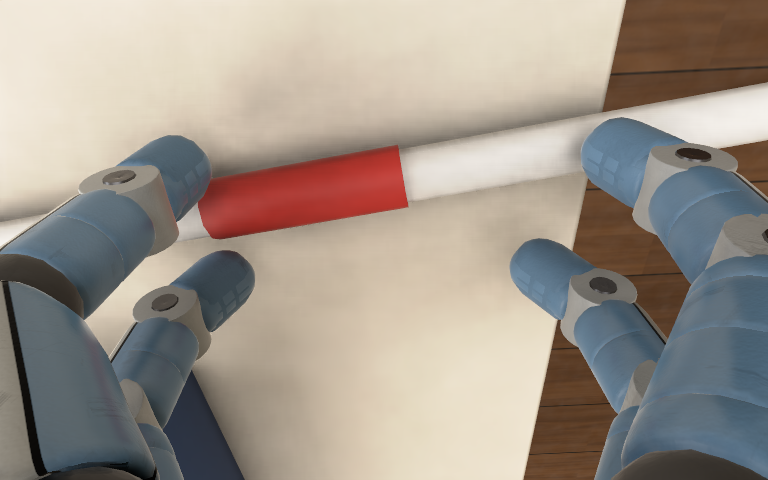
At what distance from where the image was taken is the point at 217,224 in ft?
0.454

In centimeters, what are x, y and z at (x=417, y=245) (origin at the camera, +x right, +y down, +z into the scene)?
(1.2, 0.2, 16.5)

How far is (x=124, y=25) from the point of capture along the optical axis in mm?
125

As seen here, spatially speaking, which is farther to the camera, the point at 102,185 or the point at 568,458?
the point at 568,458

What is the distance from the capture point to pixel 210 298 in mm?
129

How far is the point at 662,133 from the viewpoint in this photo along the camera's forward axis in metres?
0.108

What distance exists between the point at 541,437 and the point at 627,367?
1.570m

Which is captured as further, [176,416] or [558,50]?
[176,416]

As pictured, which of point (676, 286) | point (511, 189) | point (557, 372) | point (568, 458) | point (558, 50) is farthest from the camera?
point (568, 458)

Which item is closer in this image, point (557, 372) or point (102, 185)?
point (102, 185)

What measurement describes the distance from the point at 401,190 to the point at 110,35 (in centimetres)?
8.8

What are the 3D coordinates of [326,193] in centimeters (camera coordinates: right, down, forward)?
(-1.6, -1.3, 13.5)

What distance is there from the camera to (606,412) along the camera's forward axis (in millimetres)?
1426

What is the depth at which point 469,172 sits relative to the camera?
13.3 centimetres

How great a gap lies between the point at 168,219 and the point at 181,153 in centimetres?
1.9

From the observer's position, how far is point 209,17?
4.89 inches

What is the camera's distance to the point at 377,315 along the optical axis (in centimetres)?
18.2

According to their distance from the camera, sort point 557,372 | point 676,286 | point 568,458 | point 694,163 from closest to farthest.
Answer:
1. point 694,163
2. point 676,286
3. point 557,372
4. point 568,458

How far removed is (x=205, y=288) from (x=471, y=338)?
0.107 m

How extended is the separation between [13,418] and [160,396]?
0.059m

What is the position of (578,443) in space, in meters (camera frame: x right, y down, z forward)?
(0.621, 0.650, 1.508)

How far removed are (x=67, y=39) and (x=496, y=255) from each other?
0.473 feet

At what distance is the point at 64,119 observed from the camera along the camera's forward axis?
0.138 meters
